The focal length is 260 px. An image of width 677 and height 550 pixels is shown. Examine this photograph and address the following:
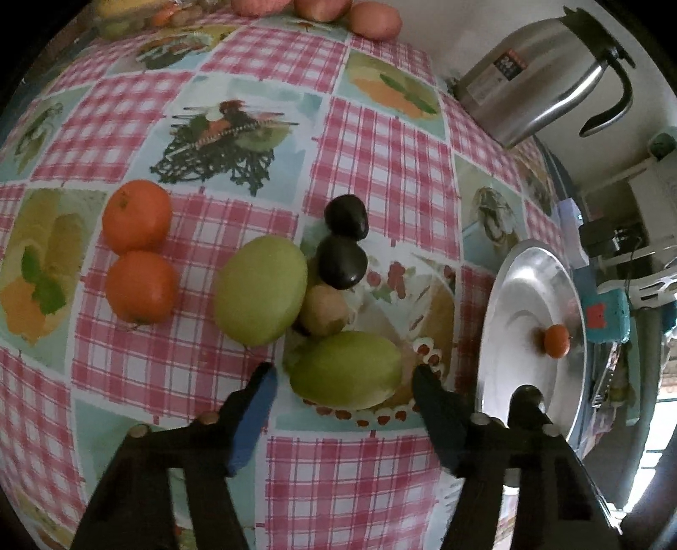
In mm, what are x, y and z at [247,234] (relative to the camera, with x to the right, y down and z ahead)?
(-52, -35, 134)

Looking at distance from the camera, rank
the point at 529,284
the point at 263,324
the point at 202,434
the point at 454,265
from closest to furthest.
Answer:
the point at 202,434 < the point at 263,324 < the point at 454,265 < the point at 529,284

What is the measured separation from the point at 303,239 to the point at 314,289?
38 mm

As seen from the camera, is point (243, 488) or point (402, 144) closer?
point (243, 488)

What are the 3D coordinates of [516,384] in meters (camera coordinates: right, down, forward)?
(0.164, 0.082, 0.196)

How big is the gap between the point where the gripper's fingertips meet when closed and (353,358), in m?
0.025

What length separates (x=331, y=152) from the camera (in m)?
0.160

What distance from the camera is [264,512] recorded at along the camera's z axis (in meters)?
0.108

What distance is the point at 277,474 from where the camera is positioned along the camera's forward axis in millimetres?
117

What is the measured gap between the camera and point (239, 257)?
0.102 m

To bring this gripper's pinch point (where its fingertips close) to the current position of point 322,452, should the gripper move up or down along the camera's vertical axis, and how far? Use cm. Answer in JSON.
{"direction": "down", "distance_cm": 5.3}

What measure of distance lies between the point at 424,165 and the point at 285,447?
229 millimetres

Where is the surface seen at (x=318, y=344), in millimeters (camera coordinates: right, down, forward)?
(-11, 21, 117)

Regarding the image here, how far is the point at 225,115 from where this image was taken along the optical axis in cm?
13.7

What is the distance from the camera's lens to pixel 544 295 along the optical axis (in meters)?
0.226

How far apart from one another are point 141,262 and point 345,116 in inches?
7.06

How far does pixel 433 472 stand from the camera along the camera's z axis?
0.150 meters

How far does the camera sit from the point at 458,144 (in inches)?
8.55

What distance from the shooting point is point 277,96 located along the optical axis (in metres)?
0.154

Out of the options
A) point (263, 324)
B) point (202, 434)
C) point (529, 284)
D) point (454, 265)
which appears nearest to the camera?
point (202, 434)

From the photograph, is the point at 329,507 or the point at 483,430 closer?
the point at 483,430

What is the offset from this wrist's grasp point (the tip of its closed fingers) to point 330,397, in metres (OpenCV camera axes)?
(-0.005, 0.008, -0.025)

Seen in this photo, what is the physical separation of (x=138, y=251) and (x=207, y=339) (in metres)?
0.056

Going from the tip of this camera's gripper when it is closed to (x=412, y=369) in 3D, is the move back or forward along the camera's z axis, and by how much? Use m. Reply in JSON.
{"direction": "forward", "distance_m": 0.027}

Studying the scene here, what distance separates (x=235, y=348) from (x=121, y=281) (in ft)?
0.217

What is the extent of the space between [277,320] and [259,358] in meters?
0.036
